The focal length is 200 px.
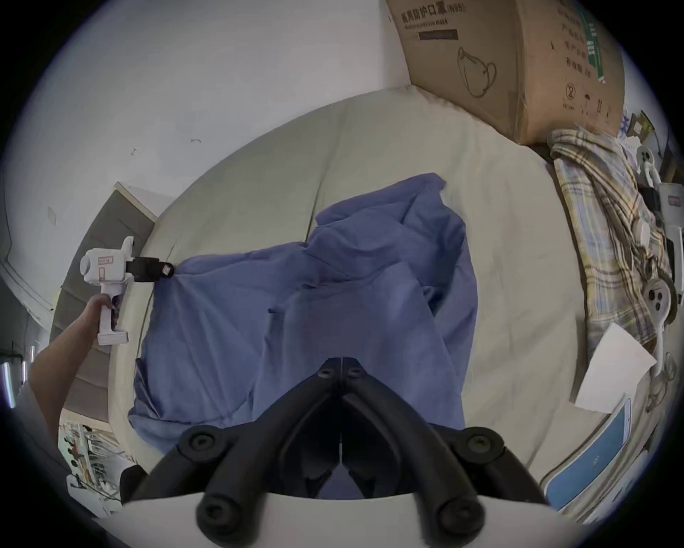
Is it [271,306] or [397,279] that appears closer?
[397,279]

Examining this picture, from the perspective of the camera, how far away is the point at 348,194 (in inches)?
10.67

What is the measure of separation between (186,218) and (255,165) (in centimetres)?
29.1

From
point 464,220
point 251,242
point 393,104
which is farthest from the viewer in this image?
point 393,104

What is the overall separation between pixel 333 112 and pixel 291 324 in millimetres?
657

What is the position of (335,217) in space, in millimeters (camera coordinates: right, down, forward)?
(-8, -71, 247)

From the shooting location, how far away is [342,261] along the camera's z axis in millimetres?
208

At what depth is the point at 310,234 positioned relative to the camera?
0.25 meters

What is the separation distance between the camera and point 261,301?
213 mm

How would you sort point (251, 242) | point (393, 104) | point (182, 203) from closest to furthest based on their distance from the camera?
point (251, 242) < point (393, 104) < point (182, 203)

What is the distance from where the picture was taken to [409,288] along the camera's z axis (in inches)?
6.76

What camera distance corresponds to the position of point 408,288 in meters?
0.17

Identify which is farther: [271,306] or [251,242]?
[251,242]

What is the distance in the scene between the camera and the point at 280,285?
215 millimetres

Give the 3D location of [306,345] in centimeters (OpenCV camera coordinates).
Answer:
(-3.2, 6.6, 17.7)

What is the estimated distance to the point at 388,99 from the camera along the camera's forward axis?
46.1 centimetres

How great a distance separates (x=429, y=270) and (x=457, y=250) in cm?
3.7

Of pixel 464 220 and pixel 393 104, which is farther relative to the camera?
pixel 393 104

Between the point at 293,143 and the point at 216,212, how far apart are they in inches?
10.64

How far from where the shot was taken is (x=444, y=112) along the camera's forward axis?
0.33 m

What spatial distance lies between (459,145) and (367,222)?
0.773ft

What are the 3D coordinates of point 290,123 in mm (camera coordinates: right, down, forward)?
(-196, -570, 610)

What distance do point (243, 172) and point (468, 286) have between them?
592 mm
